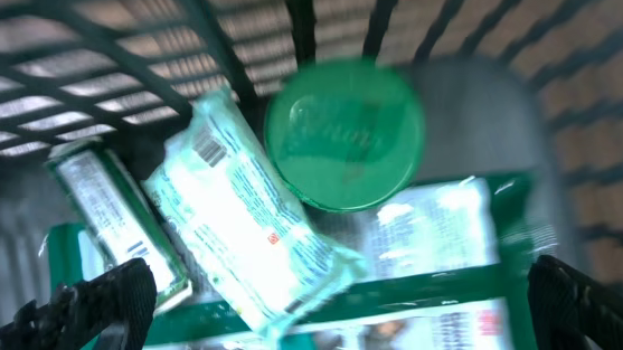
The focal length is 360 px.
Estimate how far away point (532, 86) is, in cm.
21.7
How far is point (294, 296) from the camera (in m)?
0.20
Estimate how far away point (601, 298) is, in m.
0.07
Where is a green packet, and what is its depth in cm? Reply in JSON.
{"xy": [85, 166], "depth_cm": 18.3}
